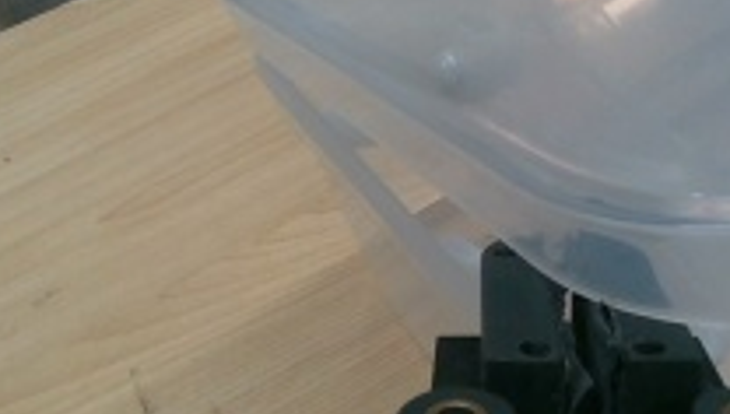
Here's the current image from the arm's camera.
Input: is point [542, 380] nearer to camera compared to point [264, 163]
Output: yep
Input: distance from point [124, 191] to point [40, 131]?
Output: 7.2 cm
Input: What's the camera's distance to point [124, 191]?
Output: 33.9 cm
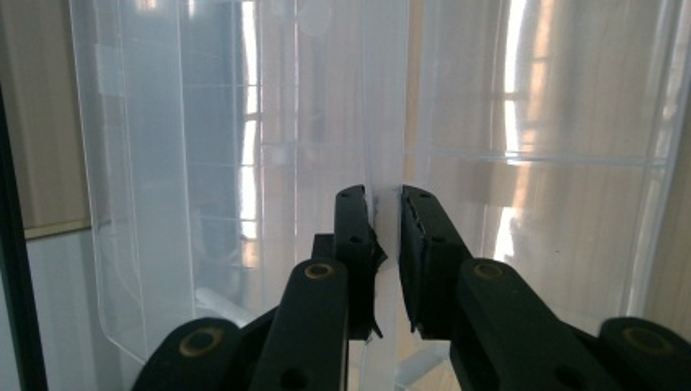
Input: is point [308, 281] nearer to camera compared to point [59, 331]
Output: yep
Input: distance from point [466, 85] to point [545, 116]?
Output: 5.8 cm
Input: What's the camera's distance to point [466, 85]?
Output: 25.9 cm
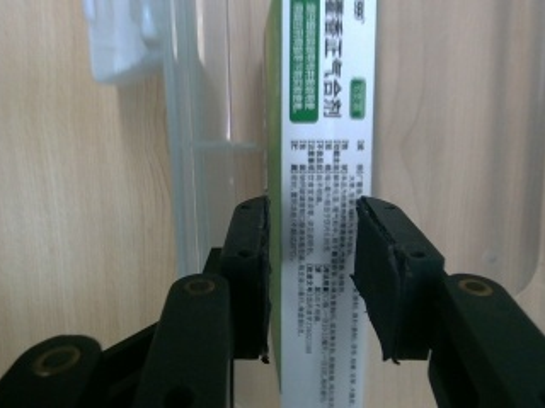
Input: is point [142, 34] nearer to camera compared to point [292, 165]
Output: nope
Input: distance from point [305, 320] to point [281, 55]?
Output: 7.3 cm
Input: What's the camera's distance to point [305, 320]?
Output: 9.7 cm
